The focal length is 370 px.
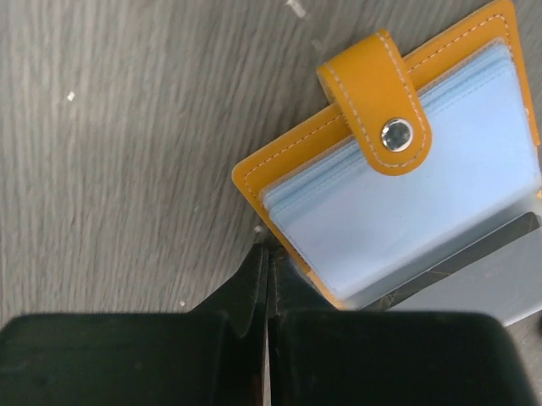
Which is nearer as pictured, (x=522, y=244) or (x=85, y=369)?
(x=85, y=369)

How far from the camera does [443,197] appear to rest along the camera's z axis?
12.8cm

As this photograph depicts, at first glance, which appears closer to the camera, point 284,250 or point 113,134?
point 113,134

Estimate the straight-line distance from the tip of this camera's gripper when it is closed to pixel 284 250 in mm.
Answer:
8

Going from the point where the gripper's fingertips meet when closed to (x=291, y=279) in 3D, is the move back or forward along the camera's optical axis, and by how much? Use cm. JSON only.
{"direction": "back", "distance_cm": 4.7}

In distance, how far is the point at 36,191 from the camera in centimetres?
12.3

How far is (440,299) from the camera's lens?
0.152m

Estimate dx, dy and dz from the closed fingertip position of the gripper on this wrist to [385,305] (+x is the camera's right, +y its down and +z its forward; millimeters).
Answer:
(49, 23, 1)

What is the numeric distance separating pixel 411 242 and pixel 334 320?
113mm

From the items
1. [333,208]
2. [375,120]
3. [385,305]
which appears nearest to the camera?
[375,120]

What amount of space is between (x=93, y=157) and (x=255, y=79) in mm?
58

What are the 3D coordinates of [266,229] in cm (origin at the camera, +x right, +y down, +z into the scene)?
(-0.2, 1.1, 14.5)

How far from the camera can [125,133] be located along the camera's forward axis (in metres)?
0.118

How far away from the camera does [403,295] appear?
149 mm

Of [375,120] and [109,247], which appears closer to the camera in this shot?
[375,120]

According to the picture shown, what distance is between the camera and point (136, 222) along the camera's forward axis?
0.135m

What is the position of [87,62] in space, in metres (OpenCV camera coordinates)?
(-0.053, -0.041, 0.105)

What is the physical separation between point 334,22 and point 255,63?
1.04 inches

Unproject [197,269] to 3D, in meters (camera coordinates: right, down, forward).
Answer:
(-0.030, 0.027, 0.151)

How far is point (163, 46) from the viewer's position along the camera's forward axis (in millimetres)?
106

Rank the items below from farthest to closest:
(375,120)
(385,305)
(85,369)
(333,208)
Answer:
(385,305)
(333,208)
(375,120)
(85,369)

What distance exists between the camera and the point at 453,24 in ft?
0.369

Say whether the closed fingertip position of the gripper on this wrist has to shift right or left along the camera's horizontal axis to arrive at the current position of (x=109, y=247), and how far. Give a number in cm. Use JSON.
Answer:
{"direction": "left", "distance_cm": 5.9}

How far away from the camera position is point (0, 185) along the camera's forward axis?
0.120 meters

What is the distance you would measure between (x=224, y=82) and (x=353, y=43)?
4.2 centimetres

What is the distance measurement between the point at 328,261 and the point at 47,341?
0.112 metres
